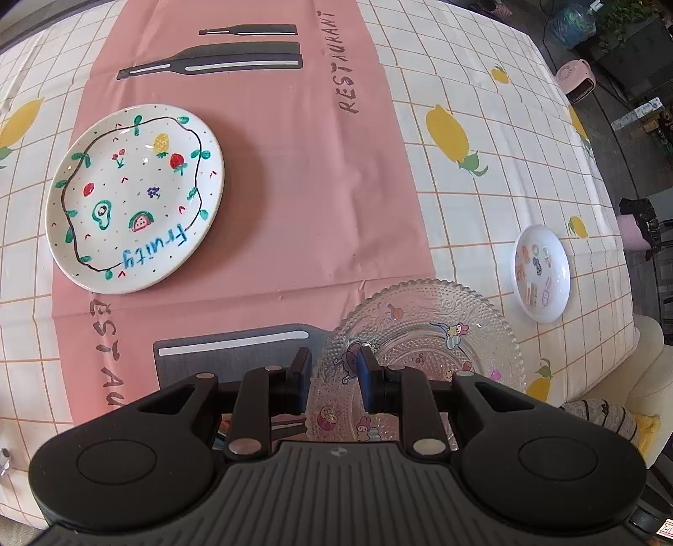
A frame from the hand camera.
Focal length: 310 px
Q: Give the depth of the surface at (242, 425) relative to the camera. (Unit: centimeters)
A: 6.8
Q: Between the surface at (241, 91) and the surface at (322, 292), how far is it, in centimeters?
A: 17.9
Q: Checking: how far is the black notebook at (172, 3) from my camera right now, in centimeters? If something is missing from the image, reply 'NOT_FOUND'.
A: NOT_FOUND
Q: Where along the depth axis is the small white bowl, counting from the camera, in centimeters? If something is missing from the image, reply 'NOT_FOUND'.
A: 27.1
